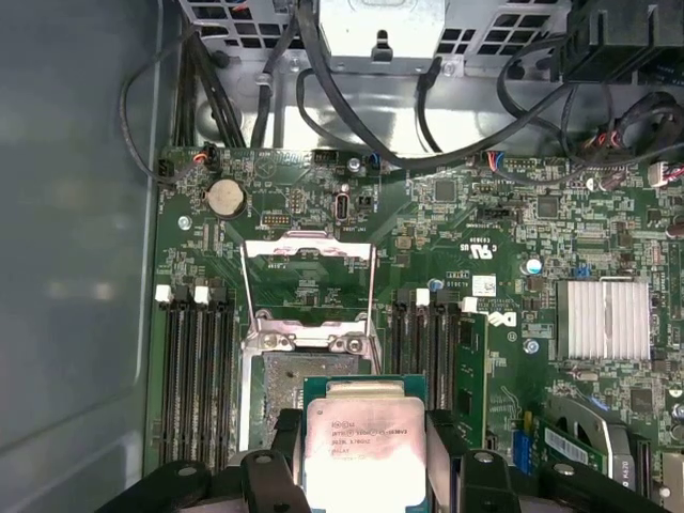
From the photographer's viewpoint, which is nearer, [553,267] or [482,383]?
[482,383]

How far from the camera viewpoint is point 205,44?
24.7 centimetres

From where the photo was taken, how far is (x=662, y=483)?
22.7 centimetres

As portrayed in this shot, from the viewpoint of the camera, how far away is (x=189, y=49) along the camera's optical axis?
9.80 inches

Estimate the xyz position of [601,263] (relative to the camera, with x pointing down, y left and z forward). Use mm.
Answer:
(1, -146, 235)

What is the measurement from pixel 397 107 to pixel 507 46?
0.070 meters

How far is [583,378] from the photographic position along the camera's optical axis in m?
0.228

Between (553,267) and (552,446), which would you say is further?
(553,267)

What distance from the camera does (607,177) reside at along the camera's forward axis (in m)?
0.235

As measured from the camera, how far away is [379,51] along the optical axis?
6.40 inches

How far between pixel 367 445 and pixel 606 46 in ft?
0.591

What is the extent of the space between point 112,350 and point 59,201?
78 millimetres

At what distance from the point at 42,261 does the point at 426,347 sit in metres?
0.180

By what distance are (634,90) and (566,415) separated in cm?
17.8

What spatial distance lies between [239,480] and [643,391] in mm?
229

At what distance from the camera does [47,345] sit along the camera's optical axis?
0.513ft

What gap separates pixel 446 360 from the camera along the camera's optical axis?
0.748 feet

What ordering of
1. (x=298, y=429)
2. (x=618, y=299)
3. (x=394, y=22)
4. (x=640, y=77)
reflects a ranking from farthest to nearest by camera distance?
1. (x=618, y=299)
2. (x=640, y=77)
3. (x=394, y=22)
4. (x=298, y=429)

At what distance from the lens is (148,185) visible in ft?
0.762

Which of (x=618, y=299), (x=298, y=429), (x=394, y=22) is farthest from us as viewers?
(x=618, y=299)

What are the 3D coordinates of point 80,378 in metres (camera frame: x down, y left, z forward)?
(0.050, 0.109, 0.177)

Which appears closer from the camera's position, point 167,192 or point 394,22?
point 394,22

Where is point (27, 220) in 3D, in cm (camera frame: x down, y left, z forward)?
(-1.4, 10.6, 14.3)
